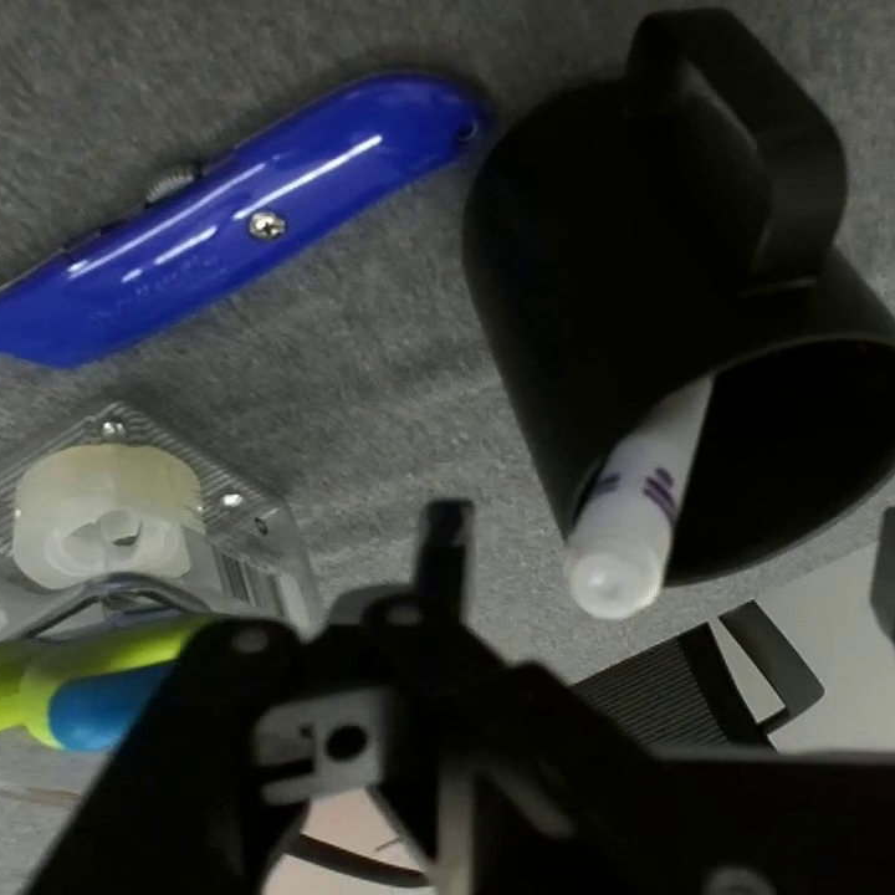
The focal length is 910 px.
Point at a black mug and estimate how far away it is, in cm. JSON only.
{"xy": [659, 275], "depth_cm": 18.5}
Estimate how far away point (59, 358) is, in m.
0.243
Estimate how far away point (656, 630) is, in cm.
52.8
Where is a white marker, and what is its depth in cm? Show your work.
Location: (620, 542)
Edges: (594, 483), (680, 504)
Apparent size = √((680 - 594)² + (504 - 483)²) = 89 px
Actual size ≈ 1.6 cm
Depth = focal length × actual size / apparent size = 910 × 1.6 / 89 = 16.4 cm
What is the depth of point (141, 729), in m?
0.096
